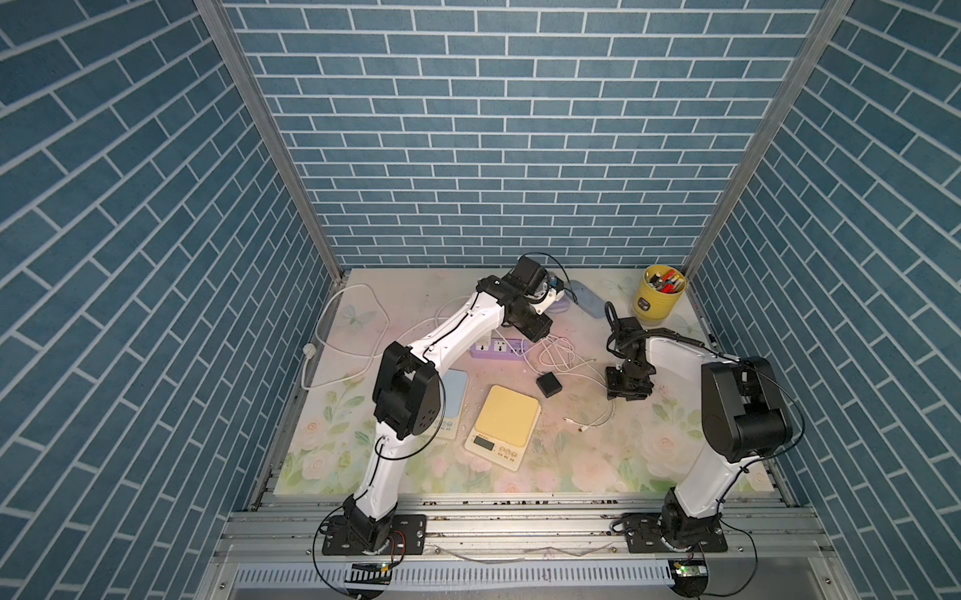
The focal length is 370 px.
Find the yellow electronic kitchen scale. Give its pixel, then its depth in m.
(500, 435), 0.862 m
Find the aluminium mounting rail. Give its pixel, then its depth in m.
(518, 522), 0.780 m
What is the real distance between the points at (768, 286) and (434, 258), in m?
0.945
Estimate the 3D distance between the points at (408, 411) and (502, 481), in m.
0.389
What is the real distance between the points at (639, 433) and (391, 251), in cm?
90.1
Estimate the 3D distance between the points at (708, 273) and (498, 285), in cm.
84.1
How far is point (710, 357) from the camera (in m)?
0.567
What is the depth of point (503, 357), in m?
1.010
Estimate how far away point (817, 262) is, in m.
0.771
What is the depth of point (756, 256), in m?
0.951
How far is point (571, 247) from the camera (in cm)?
119.5
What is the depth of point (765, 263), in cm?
92.1
